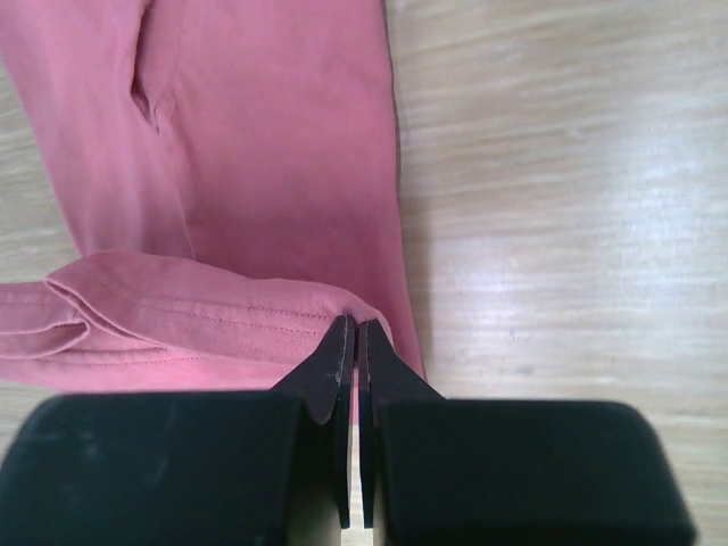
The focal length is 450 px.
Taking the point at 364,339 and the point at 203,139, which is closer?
the point at 364,339

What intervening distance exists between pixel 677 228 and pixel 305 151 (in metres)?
0.18

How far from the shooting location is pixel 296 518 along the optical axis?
0.04 m

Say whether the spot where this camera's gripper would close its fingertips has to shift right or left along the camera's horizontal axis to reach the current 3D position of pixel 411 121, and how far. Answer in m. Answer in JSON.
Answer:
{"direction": "right", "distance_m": 0.025}

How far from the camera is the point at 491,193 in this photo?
218mm

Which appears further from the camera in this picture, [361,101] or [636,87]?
[361,101]

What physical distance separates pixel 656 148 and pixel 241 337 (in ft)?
0.63

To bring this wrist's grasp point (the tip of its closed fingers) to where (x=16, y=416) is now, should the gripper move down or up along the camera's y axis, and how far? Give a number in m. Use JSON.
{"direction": "down", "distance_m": 0.120}

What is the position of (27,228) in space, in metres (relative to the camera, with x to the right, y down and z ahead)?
(-0.248, -0.033, 0.323)

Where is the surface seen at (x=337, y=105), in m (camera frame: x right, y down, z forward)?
(-0.014, -0.082, 0.219)

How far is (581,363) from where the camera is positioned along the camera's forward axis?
9.26 inches

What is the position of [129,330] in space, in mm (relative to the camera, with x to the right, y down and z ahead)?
(-94, 23, 176)

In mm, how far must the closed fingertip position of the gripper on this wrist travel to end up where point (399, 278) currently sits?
93

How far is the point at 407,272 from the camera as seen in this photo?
24.6 centimetres

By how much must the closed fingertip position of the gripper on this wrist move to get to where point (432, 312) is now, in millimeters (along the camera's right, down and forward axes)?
(40, 4, 101)

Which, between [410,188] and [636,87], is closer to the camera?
[636,87]

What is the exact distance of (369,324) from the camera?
129mm

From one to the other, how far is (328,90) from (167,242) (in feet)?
0.45

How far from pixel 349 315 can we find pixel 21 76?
275 mm

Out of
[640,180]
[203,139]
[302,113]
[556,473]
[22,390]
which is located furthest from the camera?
[22,390]

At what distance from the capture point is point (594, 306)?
222mm

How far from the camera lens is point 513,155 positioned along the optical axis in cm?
20.8

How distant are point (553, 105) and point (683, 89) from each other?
0.161 ft

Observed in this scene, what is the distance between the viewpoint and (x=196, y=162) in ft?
0.82

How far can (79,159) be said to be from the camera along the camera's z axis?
0.28 metres

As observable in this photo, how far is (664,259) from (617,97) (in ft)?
0.26

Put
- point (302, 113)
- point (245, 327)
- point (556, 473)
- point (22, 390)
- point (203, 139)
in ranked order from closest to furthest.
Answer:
point (556, 473) < point (245, 327) < point (302, 113) < point (203, 139) < point (22, 390)
